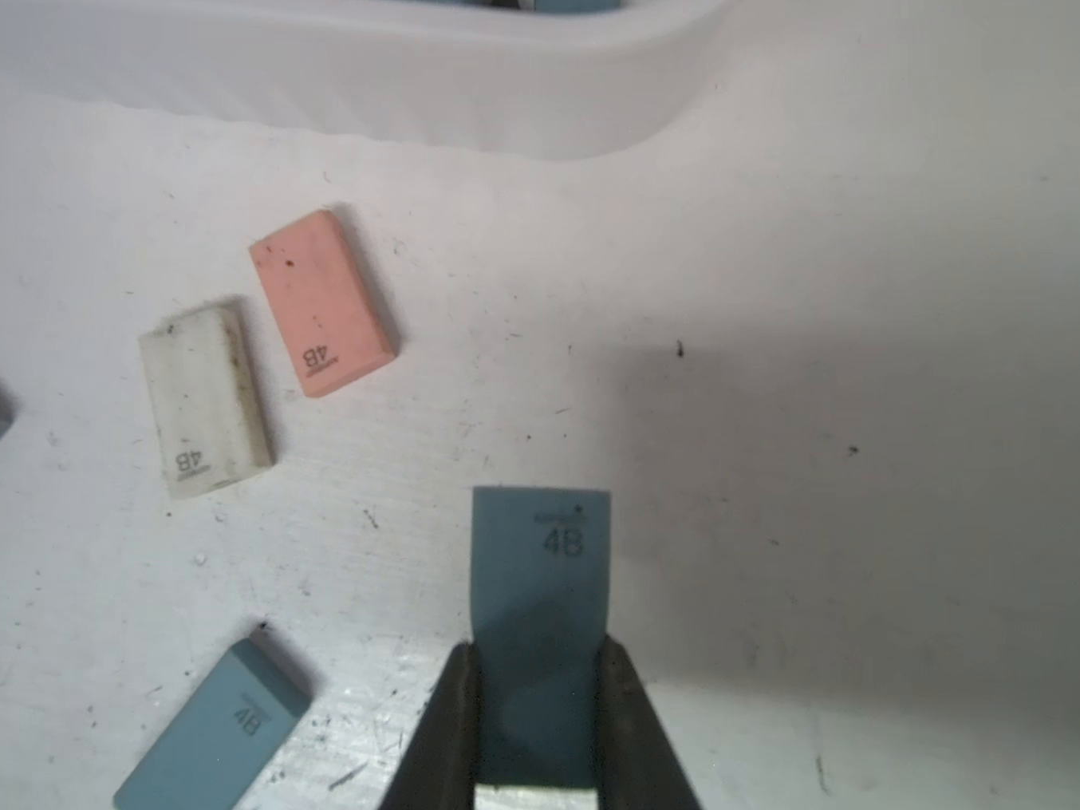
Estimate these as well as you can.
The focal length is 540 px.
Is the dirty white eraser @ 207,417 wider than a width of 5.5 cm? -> no
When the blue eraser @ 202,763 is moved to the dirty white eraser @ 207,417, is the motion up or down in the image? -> up
